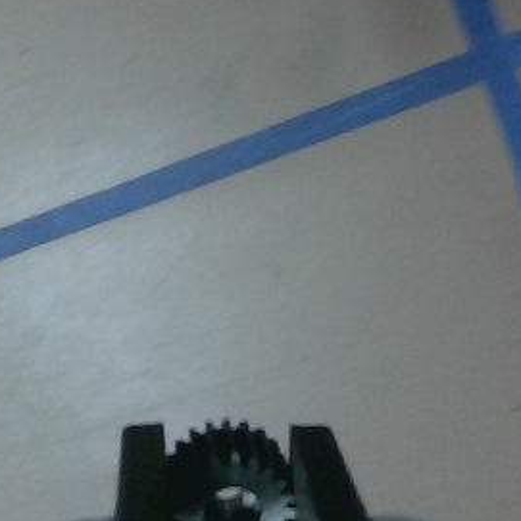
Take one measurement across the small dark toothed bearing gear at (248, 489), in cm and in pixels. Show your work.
Real size: about 1.8 cm
Opposite edges: (171, 498), (290, 485)
Size in pixels = sqrt((290 - 171)^2 + (498 - 485)^2) = 120 px
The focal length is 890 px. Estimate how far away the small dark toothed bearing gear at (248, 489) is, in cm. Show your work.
Distance from the camera = focal length * real size / size in pixels = 890 * 1.8 / 120 = 13.3 cm
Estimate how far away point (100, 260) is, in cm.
28.7
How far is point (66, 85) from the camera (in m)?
0.269
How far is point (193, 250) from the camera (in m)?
0.282
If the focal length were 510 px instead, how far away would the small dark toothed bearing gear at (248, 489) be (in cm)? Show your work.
Distance from the camera = focal length * real size / size in pixels = 510 * 1.8 / 120 = 7.7 cm
